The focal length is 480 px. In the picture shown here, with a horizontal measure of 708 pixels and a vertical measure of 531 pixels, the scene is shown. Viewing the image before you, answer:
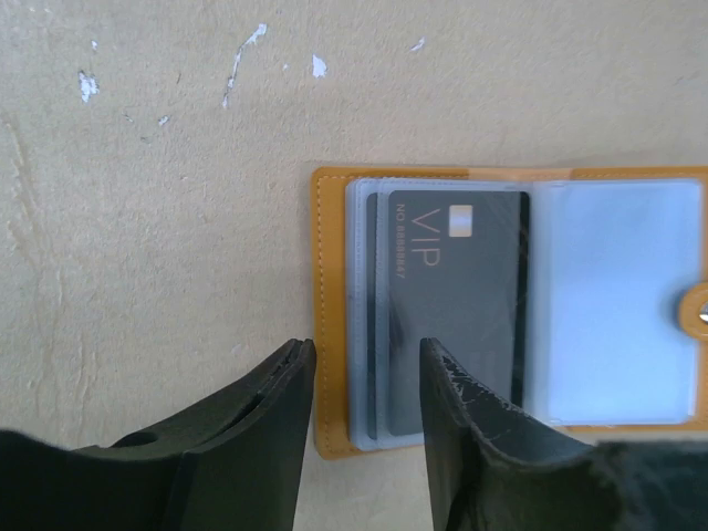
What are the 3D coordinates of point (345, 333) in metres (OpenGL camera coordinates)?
(-0.003, -0.023, -0.165)

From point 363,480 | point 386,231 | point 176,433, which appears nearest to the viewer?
point 176,433

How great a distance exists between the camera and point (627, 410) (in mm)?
171

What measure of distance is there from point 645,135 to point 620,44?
0.038m

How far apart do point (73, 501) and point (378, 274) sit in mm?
122

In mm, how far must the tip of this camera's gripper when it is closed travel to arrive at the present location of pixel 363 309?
17

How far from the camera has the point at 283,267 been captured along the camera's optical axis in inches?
6.53

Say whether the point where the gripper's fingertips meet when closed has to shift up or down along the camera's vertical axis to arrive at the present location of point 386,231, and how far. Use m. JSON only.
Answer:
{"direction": "up", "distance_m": 0.037}

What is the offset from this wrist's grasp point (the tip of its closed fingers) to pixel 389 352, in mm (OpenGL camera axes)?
(9, -3, -14)

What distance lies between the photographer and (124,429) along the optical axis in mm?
161

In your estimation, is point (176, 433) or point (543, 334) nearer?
point (176, 433)

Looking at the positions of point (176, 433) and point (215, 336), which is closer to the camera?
point (176, 433)

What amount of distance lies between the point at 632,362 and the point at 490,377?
54mm

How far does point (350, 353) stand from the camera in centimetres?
16.4

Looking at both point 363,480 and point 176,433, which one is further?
point 363,480

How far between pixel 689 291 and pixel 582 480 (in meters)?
0.163

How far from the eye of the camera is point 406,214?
0.157m

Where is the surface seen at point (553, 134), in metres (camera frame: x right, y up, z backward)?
(0.078, 0.051, -0.180)

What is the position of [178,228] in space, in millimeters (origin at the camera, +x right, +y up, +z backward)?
(-56, 12, -159)

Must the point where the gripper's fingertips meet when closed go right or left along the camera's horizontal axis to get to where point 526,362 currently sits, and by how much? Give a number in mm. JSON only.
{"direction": "right", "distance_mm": 61}

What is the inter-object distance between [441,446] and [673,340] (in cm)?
13.0

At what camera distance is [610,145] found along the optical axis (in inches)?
7.31

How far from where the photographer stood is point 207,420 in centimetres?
8.2

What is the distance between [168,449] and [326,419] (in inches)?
4.30

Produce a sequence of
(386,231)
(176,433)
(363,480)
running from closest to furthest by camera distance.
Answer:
(176,433) → (386,231) → (363,480)

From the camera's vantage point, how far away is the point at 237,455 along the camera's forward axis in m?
0.071

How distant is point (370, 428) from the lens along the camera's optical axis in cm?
16.5
